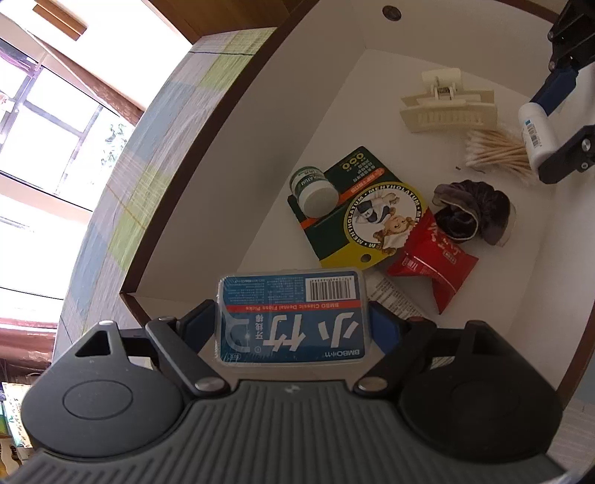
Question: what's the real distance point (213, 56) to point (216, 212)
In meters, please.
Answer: That's roughly 0.360 m.

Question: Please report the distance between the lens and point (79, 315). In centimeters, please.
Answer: Roughly 37.5 cm.

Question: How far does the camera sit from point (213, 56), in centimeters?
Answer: Close to 39.4 cm.

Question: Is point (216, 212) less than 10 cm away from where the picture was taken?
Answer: no

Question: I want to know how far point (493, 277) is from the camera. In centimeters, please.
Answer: Depth: 17.4 cm.

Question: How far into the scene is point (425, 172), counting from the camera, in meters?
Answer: Somewhere near 0.216 m.

